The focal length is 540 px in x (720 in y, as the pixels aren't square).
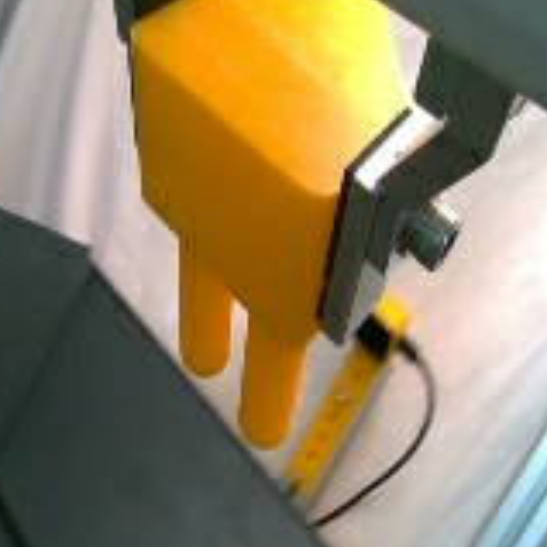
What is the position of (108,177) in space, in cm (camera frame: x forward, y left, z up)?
(80.3, 25.1, 11.0)

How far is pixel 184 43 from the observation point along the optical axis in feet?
0.43

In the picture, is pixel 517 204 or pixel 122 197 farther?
pixel 122 197

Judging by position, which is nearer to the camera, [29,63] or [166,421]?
[166,421]

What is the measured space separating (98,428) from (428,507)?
33.8 cm

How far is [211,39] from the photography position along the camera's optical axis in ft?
0.43

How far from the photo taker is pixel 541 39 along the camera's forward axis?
0.230ft

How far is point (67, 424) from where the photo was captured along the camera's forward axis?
518 mm

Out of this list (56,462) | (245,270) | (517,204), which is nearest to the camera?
(245,270)

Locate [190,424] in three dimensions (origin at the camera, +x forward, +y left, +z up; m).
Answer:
(0.539, 0.085, -0.116)

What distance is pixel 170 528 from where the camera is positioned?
476 millimetres

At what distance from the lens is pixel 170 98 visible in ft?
0.42

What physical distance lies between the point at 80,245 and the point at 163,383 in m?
0.17

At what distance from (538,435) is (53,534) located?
0.46 meters

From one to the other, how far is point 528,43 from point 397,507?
0.54 m

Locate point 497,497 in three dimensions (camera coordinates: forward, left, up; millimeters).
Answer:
(530, -212, -161)

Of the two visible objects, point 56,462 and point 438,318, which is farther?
point 438,318

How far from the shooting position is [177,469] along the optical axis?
509mm

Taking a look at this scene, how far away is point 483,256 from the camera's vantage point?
0.58 metres

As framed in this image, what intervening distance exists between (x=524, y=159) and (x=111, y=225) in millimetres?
536

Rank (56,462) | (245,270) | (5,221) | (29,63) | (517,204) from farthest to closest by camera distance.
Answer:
(29,63) → (517,204) → (5,221) → (56,462) → (245,270)

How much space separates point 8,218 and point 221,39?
0.48m

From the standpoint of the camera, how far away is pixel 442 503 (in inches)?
21.54
